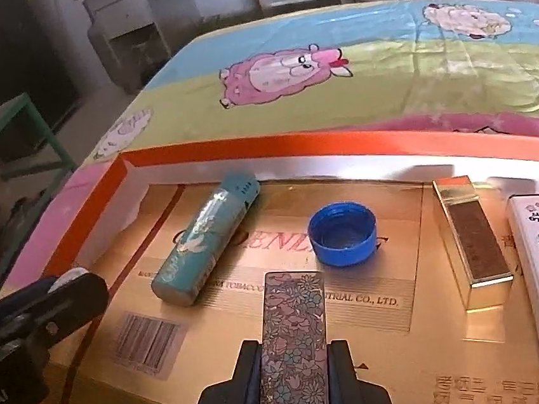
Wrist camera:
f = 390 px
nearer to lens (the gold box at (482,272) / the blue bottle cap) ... The gold box
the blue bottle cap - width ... 3.0 cm
